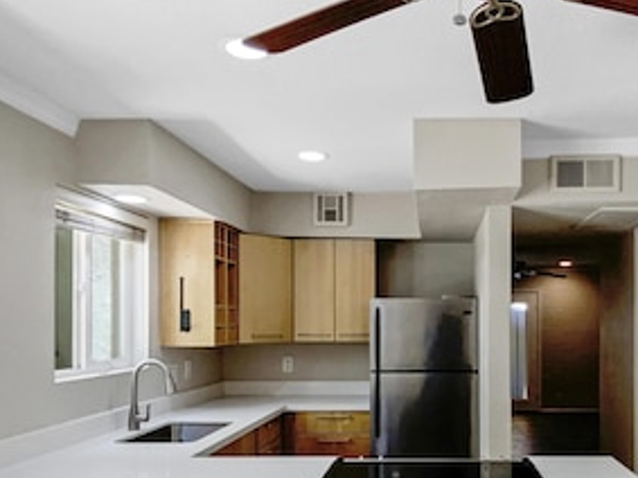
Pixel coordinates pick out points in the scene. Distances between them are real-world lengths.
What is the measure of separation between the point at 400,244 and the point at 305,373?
124cm

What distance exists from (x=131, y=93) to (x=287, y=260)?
2063mm

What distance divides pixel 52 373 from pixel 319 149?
5.49 ft

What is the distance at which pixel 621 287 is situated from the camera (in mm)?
4519

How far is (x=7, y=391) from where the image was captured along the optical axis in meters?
2.54

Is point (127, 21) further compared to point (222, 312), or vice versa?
point (222, 312)

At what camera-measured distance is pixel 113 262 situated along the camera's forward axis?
12.2ft

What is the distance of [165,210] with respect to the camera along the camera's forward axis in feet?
12.2

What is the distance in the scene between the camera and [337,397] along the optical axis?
4.52 metres

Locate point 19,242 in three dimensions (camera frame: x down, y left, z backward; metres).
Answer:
(0.05, 1.13, -2.68)

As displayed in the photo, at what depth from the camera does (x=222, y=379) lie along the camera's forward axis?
4711mm

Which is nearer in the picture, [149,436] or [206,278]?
[149,436]

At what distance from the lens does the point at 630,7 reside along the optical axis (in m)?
1.34

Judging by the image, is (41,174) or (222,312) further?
(222,312)

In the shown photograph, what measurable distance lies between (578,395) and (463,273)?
449 centimetres

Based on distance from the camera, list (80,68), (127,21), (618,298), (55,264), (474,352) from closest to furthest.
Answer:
(127,21), (80,68), (55,264), (474,352), (618,298)

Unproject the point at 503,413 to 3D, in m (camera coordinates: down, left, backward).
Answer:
(0.91, -0.97, -3.01)

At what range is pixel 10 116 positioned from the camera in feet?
8.90

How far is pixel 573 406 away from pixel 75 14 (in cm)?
781

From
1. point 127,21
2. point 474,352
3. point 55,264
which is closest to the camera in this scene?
point 127,21

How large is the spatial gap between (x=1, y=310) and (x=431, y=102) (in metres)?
1.85

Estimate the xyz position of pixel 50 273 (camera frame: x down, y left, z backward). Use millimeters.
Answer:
(184, 1102, -2871)

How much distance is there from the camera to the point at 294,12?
1985mm
